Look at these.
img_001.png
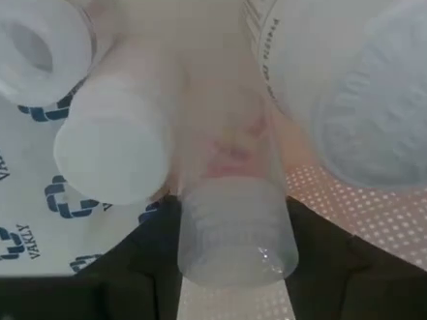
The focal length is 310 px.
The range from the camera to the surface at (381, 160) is 6.9 centimetres.
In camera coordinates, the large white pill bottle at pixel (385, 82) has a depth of 5.8 centimetres.
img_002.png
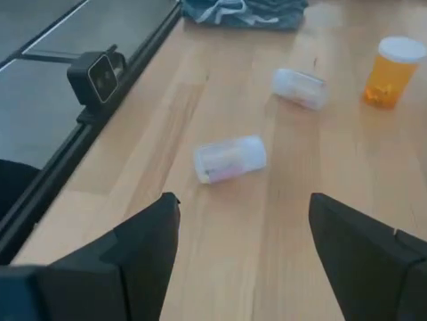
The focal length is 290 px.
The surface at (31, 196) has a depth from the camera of 25.1 centimetres.
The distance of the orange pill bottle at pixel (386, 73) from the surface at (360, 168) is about 10.9 centimetres.
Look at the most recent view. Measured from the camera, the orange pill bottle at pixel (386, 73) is 29.2 centimetres away.
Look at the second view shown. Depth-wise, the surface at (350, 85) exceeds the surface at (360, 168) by 8.6 centimetres.
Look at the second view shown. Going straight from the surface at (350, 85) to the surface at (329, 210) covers 31.0 centimetres.
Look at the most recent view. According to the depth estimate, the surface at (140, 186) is 26.1 centimetres from the camera.
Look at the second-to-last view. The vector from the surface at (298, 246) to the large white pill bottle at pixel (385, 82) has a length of 4.2 centimetres.
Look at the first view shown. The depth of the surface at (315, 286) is 7.0 centimetres.
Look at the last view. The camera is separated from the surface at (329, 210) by 9.0 centimetres.
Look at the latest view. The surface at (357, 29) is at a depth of 44.7 centimetres.
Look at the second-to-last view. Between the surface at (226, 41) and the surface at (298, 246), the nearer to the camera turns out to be the surface at (298, 246).
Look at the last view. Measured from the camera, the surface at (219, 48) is 42.4 centimetres away.
